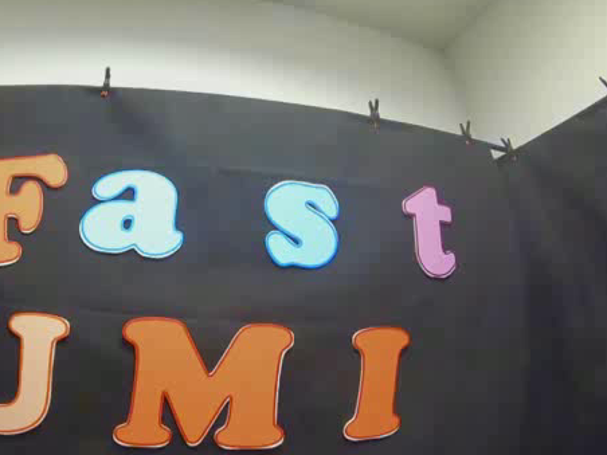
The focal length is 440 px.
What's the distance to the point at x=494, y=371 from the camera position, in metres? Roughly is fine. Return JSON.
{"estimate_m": 0.82}
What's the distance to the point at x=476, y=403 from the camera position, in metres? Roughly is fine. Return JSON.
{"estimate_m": 0.79}
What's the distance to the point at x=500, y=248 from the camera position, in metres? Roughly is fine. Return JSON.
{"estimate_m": 0.95}
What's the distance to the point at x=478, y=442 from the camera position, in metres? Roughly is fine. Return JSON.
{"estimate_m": 0.75}
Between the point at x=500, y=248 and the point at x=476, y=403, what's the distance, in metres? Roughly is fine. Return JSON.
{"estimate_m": 0.39}
